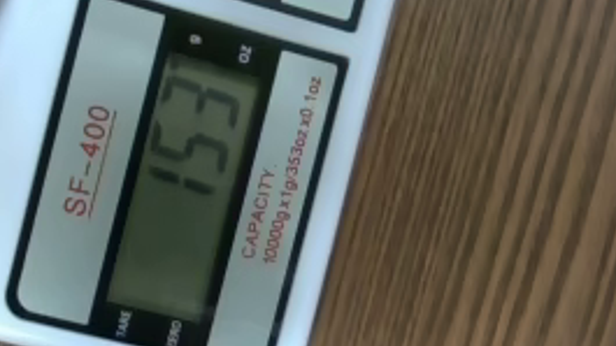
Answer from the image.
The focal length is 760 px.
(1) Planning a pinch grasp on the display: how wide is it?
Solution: Around 2.0 centimeters
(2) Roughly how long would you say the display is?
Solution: Around 5.2 centimeters
